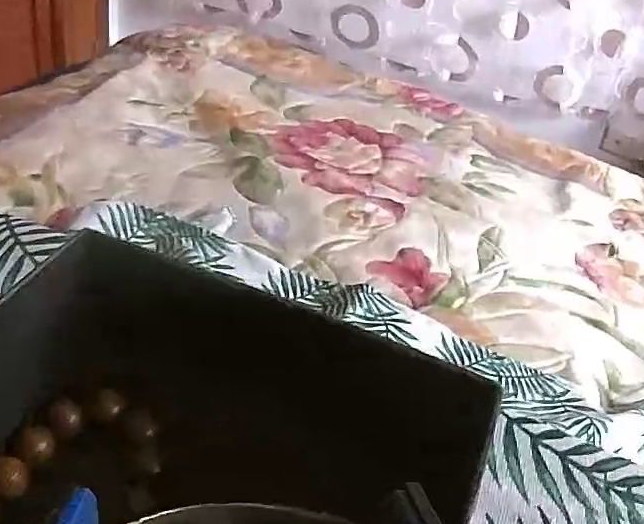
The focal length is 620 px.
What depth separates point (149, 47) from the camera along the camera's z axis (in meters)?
1.147

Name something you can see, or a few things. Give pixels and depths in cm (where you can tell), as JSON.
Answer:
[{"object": "black open box", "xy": [326, 390], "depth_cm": 16.1}, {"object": "brown bead bracelet", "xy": [36, 445]}]

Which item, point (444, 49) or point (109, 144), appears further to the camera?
point (444, 49)

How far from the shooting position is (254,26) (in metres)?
1.967

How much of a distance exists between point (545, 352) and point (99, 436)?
600mm

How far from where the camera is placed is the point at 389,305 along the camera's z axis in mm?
654

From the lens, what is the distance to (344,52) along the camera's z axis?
1926mm

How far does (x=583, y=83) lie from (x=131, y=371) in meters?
1.864

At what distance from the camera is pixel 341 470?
164mm

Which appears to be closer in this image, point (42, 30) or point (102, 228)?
point (102, 228)

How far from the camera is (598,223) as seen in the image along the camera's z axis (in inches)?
37.88

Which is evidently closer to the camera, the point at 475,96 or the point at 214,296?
the point at 214,296

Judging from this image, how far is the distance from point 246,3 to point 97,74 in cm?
102.9

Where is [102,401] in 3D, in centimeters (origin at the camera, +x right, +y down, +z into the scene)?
(-6.6, 4.2, 17.5)

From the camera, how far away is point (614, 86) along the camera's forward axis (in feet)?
5.528

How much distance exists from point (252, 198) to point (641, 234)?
66.2cm

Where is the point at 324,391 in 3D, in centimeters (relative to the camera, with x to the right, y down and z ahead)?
(0.1, 3.4, 16.1)

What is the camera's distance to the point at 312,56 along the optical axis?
1.283 metres
